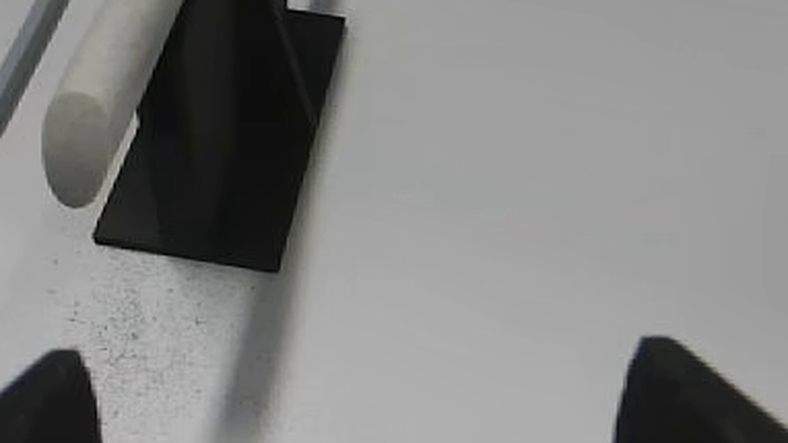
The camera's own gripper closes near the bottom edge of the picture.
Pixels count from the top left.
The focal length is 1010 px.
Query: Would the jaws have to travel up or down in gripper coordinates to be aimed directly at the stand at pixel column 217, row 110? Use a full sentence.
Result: In the gripper's frame, pointing straight at the stand at pixel column 217, row 110 requires the gripper to move down.
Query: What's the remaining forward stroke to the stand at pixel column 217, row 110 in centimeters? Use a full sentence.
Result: The forward distance from the fingertips along the gripper's axis to the stand at pixel column 217, row 110 is 27.3 centimetres.
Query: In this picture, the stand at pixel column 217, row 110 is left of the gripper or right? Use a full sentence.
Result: With respect to the fingers, the stand at pixel column 217, row 110 is located on the left.
